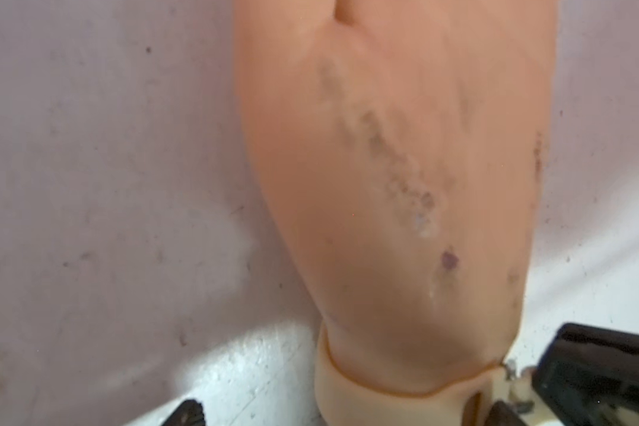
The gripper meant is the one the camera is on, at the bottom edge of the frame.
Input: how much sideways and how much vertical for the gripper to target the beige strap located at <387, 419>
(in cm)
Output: 1.2cm to the right / 0.4cm up
